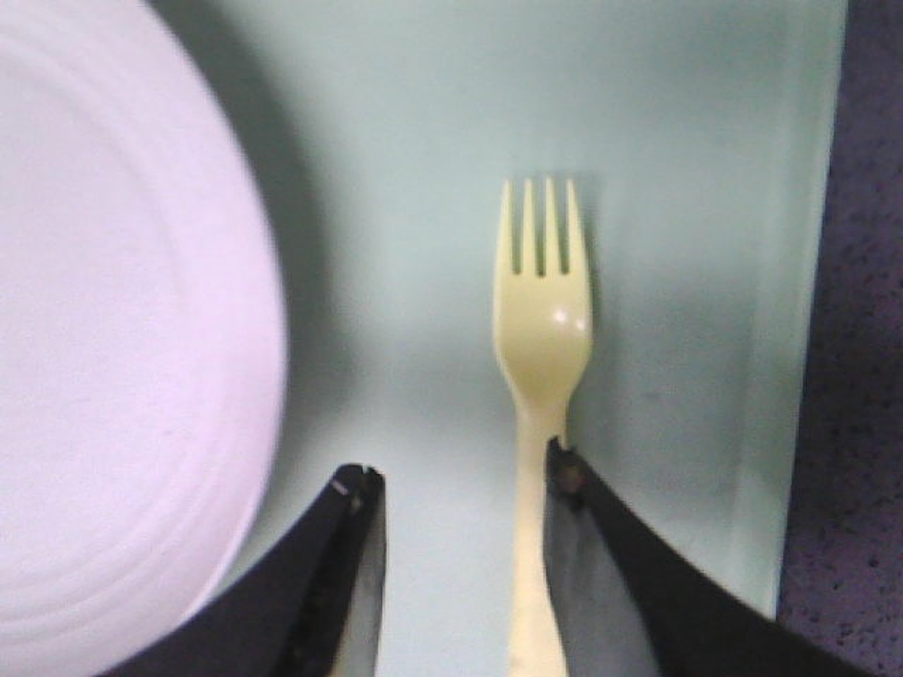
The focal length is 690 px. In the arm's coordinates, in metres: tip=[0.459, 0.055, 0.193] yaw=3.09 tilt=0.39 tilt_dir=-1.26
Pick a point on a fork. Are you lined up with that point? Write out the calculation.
Fork: at (541, 303)
Going straight down, the gripper lands at: (503, 438)
Gap right in the picture: about 0.012 m
Gap up in the picture: about 0.037 m
Picture right, in the arm's axes = (cos(yaw), sin(yaw)) = (cos(3.09), sin(3.09)) = (-0.999, 0.052)
Picture up, in the arm's axes = (-sin(yaw), cos(yaw)) = (-0.052, -0.999)
Move = gap right * picture right + gap up * picture up = 0.012 * (-0.999, 0.052) + 0.037 * (-0.052, -0.999) = (-0.014, -0.036) m
New position = tip + move = (0.459, 0.055) + (-0.014, -0.036) = (0.445, 0.019) m
Length of the move = sqrt((-0.014)^2 + (-0.036)^2) = 0.039 m
Lined up (within 0.02 m)? 0.039 >= 0.02, so no
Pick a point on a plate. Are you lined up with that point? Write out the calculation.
Plate: at (143, 351)
Going straight down, the gripper lands at: (503, 438)
Gap right in the picture: about -0.103 m
Gap up in the picture: about 0.026 m
Picture right, in the arm's axes = (cos(yaw), sin(yaw)) = (cos(3.09), sin(3.09)) = (-0.999, 0.052)
Picture up, in the arm's axes = (-sin(yaw), cos(yaw)) = (-0.052, -0.999)
Move = gap right * picture right + gap up * picture up = -0.103 * (-0.999, 0.052) + 0.026 * (-0.052, -0.999) = (0.102, -0.031) m
New position = tip + move = (0.459, 0.055) + (0.102, -0.031) = (0.561, 0.024) m
Length of the move = sqrt(0.102^2 + (-0.031)^2) = 0.107 m
Lined up (within 0.02 m)? 0.107 >= 0.02, so no
